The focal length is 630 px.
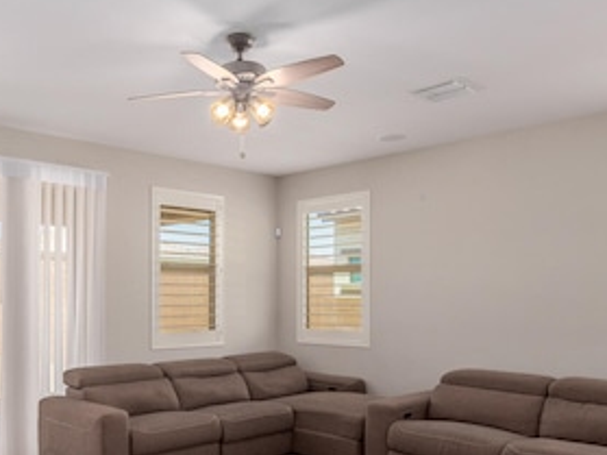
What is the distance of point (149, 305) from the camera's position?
5.83 meters

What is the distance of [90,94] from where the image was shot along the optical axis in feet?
13.9

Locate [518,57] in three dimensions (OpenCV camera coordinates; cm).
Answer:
(118, -94, 394)

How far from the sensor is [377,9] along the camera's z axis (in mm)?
3224

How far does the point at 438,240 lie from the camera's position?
594 cm

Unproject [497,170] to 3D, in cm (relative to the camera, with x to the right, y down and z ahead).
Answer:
(156, -44, 566)

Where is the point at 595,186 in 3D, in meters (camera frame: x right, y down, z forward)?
(2.11, -0.27, 5.12)

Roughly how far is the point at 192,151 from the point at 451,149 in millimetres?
2320

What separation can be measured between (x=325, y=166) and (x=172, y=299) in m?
2.12

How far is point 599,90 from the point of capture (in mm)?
4630

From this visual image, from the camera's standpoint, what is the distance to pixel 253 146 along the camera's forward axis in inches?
230

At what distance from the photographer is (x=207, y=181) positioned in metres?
6.48

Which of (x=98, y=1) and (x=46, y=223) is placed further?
(x=46, y=223)

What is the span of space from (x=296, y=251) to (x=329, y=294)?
24.6 inches

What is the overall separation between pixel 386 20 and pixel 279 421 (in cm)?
348

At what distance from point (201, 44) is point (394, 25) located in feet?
3.31

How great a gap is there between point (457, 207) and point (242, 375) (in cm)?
250

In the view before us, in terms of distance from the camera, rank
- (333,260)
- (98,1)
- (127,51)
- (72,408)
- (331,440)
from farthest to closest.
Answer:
(333,260) → (331,440) → (72,408) → (127,51) → (98,1)

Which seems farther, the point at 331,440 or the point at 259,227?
the point at 259,227

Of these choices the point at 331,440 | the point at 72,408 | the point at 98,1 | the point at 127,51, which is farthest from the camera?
the point at 331,440

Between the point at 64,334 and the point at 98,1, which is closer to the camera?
the point at 98,1

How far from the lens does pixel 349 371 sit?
6.46 m

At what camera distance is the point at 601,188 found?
16.7 feet
